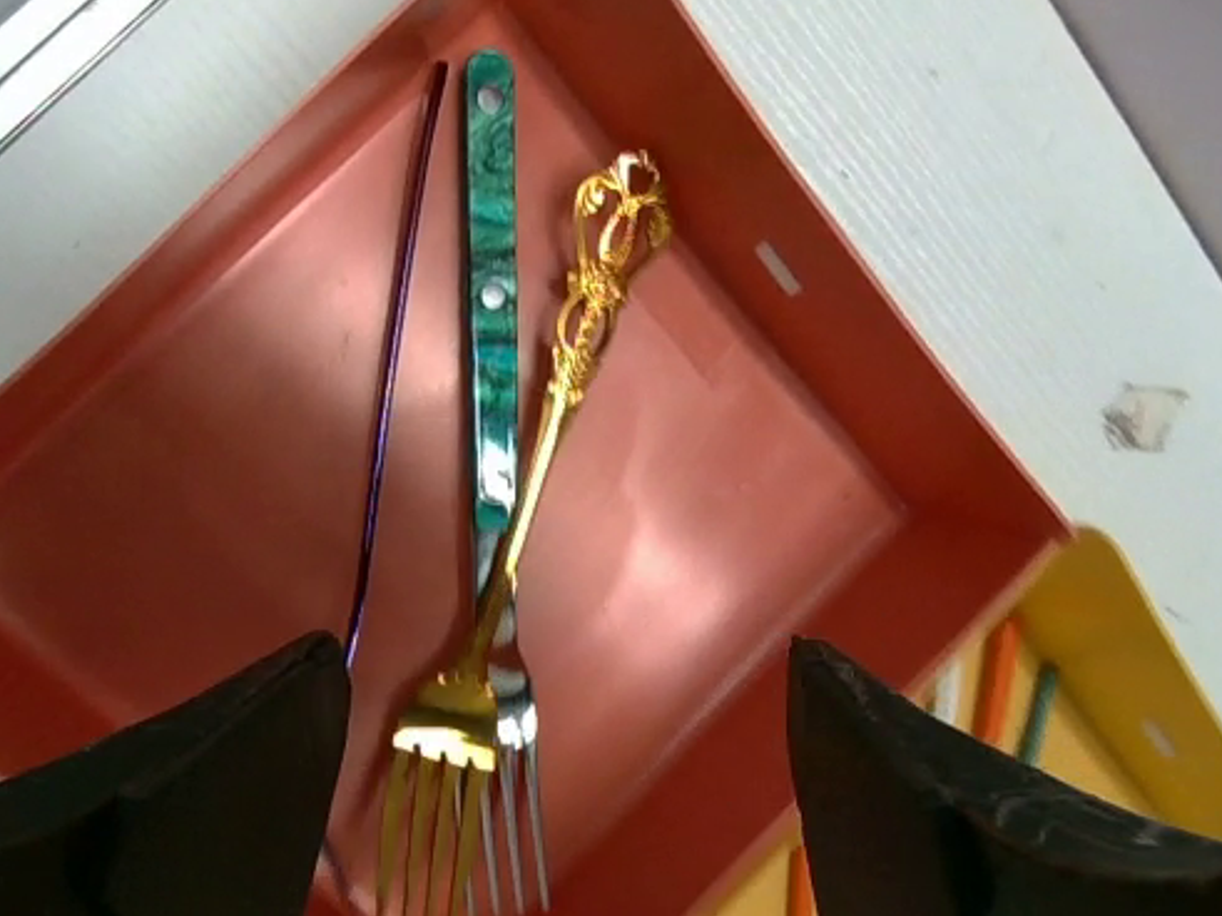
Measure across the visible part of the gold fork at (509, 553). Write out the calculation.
True span: about 20.7 cm
Opposite edges: (400, 908), (634, 152)
Span in the image = sqrt((634 - 400)^2 + (908 - 152)^2) = 791 px
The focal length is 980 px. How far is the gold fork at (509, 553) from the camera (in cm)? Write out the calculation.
Depth = focal length * true span / span in the image = 980 * 20.7 / 791 = 25.6 cm
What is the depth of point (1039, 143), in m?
0.288
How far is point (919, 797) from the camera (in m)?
0.087
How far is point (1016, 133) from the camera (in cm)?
28.5
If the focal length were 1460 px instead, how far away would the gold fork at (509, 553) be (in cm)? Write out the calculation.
Depth = focal length * true span / span in the image = 1460 * 20.7 / 791 = 38.2 cm
